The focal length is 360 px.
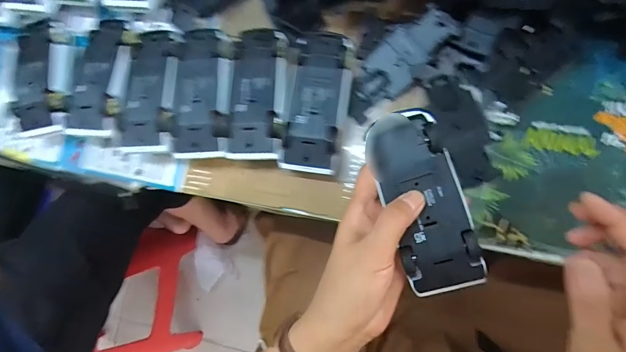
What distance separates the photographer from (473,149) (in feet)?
1.068

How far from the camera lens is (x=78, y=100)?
34.8cm

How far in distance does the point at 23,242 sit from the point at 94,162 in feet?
0.905

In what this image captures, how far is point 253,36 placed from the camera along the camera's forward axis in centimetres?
34.6

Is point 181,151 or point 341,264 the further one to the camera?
point 181,151

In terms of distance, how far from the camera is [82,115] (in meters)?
0.349

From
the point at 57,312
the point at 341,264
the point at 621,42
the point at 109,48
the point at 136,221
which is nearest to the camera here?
the point at 341,264

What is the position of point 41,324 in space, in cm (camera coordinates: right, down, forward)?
(-40.5, 22.2, 53.7)

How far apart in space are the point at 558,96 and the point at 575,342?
20.8 cm

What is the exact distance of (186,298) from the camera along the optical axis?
1.089m

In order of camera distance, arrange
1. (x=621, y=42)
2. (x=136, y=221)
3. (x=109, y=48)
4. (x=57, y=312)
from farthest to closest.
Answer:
(x=136, y=221) → (x=57, y=312) → (x=109, y=48) → (x=621, y=42)

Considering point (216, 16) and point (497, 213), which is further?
point (216, 16)

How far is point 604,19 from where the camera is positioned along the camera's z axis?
0.952 feet

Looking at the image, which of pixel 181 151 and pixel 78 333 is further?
pixel 78 333

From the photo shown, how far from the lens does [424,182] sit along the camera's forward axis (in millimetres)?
247

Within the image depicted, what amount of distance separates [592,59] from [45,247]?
2.376ft

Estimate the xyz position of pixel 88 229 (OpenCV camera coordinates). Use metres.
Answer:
(-0.373, 0.088, 0.597)

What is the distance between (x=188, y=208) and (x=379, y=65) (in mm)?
733

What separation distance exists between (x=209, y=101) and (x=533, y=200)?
305 mm

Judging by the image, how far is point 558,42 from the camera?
0.308m

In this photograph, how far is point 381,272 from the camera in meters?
0.230

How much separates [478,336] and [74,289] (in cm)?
60.4

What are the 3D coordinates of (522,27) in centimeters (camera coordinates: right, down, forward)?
(18.1, -12.9, 31.1)
